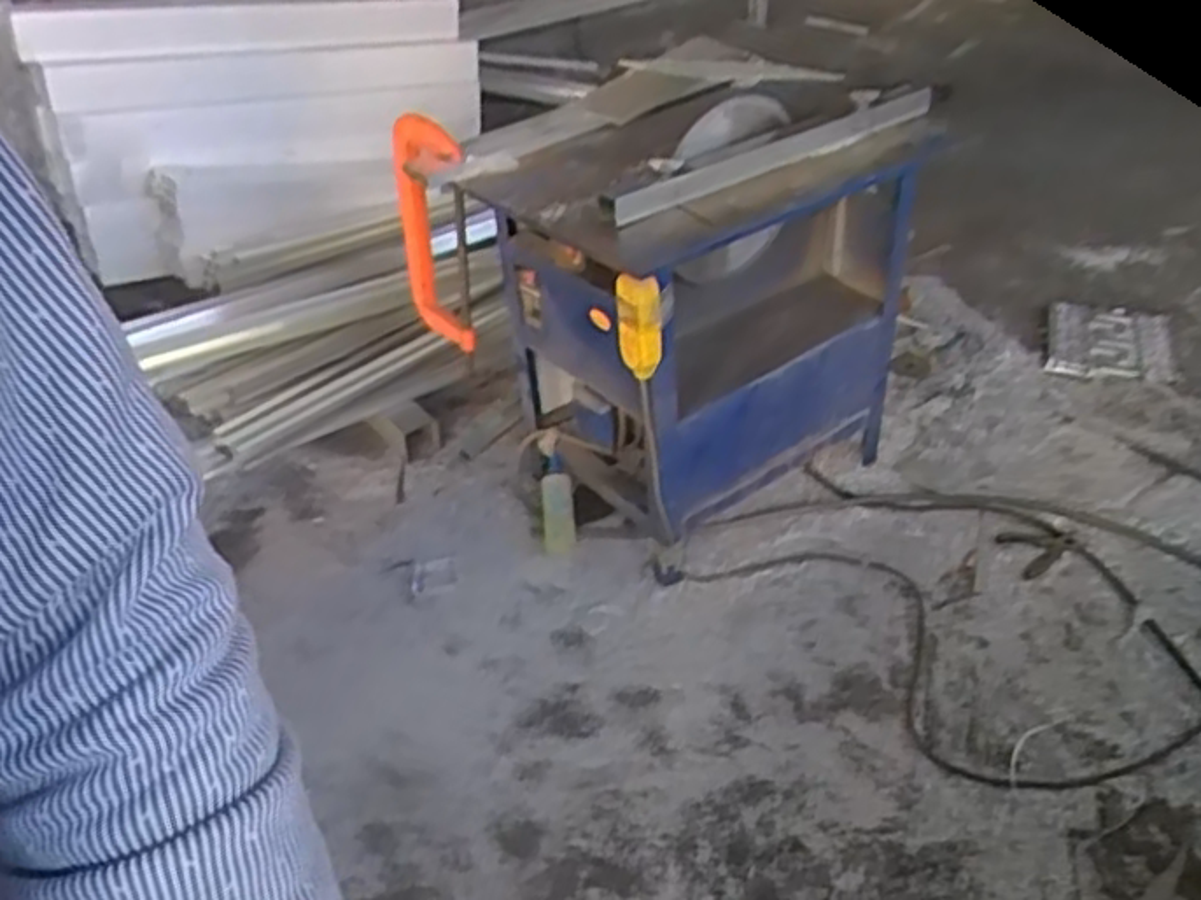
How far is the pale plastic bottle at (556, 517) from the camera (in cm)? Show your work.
Opposite edges: (555, 472), (561, 553)
Actual size ≈ 14.3 cm
Apparent size = √((561 − 555)² + (553 − 472)²) = 81 px
Focal length ≈ 1010 px
Depth = focal length × actual size / apparent size = 1010 × 14.3 / 81 = 178.3 cm
